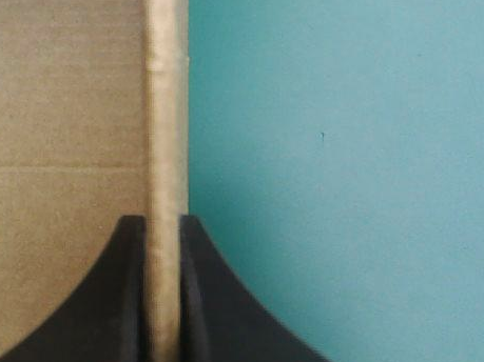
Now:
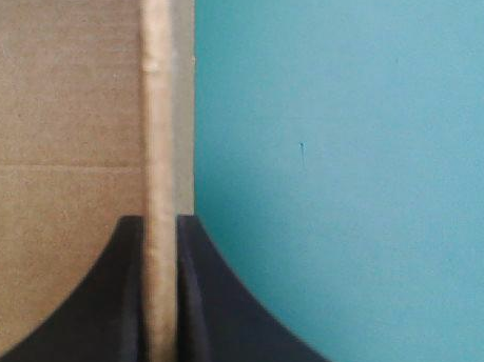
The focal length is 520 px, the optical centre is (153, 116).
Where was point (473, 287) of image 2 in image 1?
out of view
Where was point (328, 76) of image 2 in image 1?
[354, 68]
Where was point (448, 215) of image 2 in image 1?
[468, 206]
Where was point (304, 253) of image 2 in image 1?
[325, 238]
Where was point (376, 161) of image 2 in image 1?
[399, 152]
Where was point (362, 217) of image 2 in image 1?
[383, 206]
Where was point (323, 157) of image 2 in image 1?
[346, 147]
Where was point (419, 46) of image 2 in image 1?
[445, 42]
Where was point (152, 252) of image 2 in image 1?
moved
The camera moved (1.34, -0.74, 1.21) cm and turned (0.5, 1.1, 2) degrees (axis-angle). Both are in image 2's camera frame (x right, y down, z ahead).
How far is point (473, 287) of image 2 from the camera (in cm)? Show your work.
Match in image 1: out of view, so can't triangulate
Depth ≈ 30.8 cm
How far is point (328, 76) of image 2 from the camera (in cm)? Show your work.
Match in image 1: (354, 68)
Lens distortion: small
Without the rotation = (354, 68) rotated by (-0.5, -1.1, -2) degrees = (341, 66)
Shift in x = 341 - 328 = 13 px
Pixels from centre = 341 - 153 = 188 px
Depth = (focal length * move right - pixels from centre * move ahead) / shift = (520 * 1.34 - 188 * 1.21) / 13 = (696.8 - 227.48) / 13 = 469.32 / 13 = 36.1 cm
